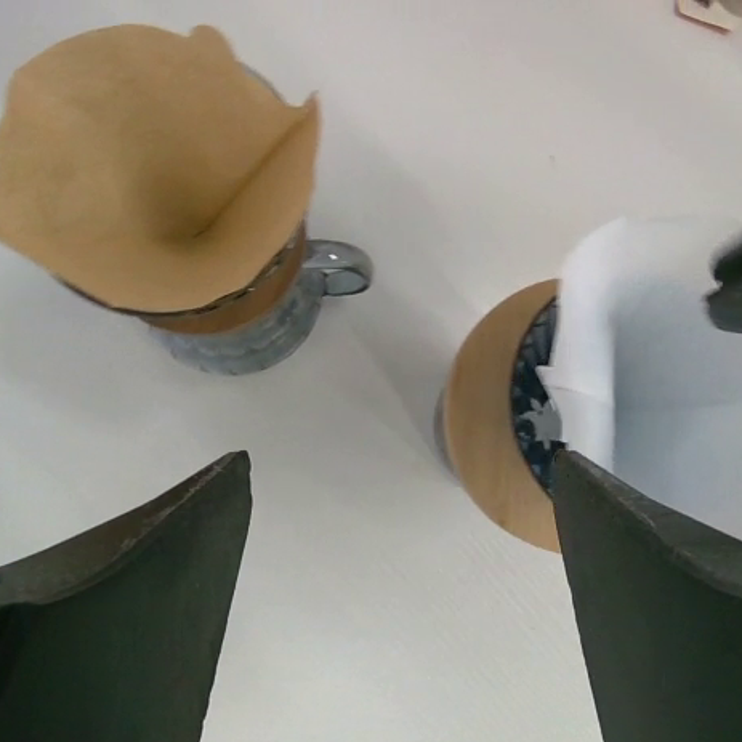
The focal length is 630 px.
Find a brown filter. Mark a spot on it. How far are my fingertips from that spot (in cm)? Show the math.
Where the fingertips would meet: at (399, 464), depth ~ 14.9 cm
Brown filter: at (148, 175), depth ~ 26.2 cm
Ahead = object depth - fingertip depth = 26.2 - 14.9 = 11.3 cm
Right of the fingertips ~ -10.8 cm
Down from the fingertips ~ -10.8 cm
Straight-line distance = sqrt(ahead**2 + right**2 + down**2) = sqrt(11.3**2 + (-10.8)**2 + (-10.8)**2) = 19.0 cm
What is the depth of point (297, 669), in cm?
37.6
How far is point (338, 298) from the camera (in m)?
0.40
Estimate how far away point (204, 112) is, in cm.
23.2
